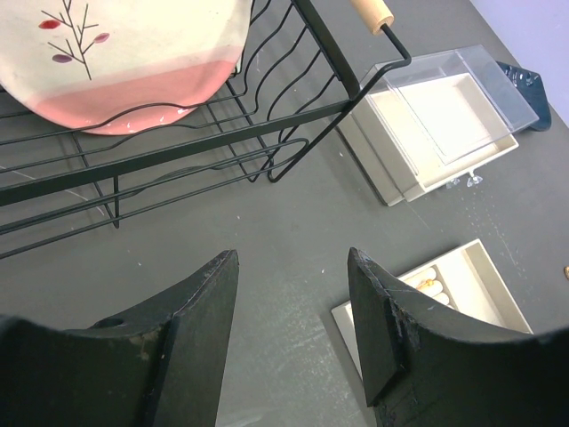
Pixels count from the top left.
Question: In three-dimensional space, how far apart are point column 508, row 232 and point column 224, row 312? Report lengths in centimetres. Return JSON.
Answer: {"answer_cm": 52.7}

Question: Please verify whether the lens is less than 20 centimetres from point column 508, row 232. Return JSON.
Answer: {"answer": false}

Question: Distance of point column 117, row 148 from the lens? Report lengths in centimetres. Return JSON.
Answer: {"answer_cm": 33.6}

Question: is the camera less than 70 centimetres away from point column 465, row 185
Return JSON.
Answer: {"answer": true}

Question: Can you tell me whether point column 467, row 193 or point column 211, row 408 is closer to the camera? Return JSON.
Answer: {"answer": "point column 211, row 408"}

